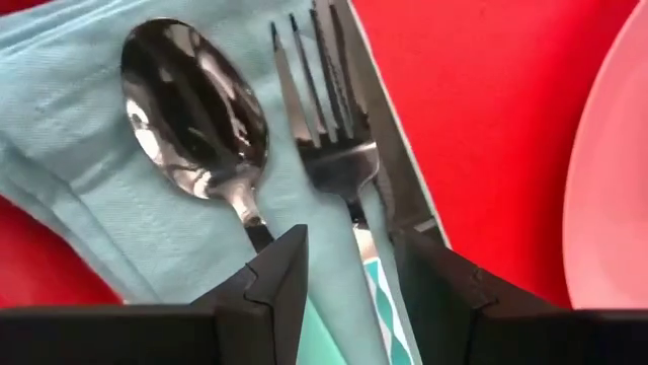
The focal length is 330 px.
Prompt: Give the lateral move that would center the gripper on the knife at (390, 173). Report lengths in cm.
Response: 1.7cm to the right

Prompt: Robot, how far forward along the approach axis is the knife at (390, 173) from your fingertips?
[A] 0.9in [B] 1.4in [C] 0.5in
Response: B

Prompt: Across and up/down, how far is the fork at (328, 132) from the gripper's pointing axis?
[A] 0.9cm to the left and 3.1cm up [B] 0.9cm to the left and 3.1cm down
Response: A

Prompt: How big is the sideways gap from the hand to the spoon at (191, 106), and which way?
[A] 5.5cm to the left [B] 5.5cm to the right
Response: A

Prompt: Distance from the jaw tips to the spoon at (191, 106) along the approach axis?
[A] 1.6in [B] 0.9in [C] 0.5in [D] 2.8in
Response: C

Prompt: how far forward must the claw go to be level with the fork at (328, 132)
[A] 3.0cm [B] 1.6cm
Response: A

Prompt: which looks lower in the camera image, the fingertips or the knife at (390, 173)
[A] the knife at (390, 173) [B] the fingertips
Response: B

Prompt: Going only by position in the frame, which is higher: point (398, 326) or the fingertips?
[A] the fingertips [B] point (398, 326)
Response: A

